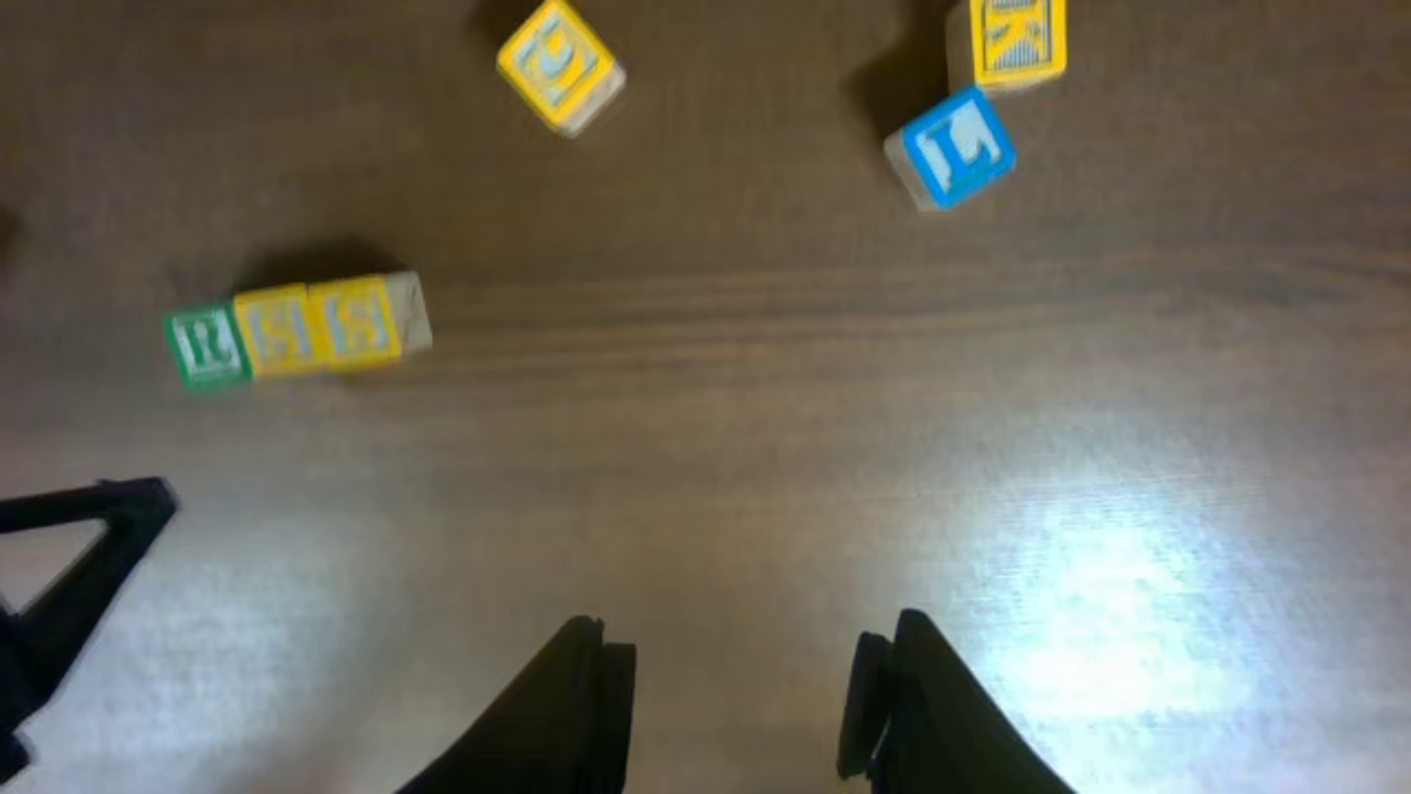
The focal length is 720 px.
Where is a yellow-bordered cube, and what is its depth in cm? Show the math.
Pixel: (281, 331)
Opposite edges: (273, 289), (289, 374)
Apparent size = √((289 − 273)² + (374 − 289)²) = 86 px
True size ≈ 3.3 cm
Distance from the camera = focal length × true size ÷ apparent size = 720 × 3.3 ÷ 86 = 27.6 cm
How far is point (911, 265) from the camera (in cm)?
28.6
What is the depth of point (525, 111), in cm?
27.9
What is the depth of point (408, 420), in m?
0.313
